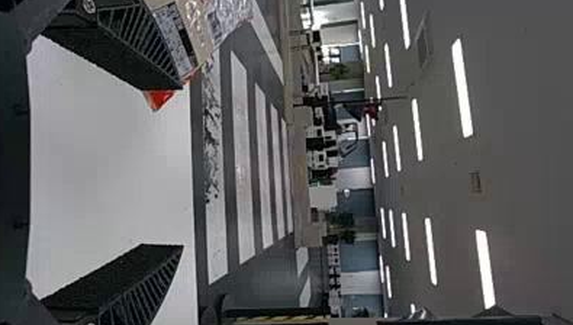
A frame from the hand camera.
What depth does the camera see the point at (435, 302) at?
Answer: ~5855 mm.
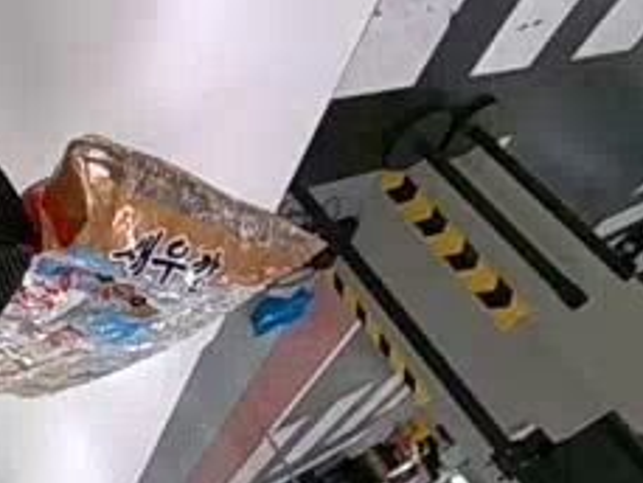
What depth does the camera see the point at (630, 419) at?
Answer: ~2335 mm.
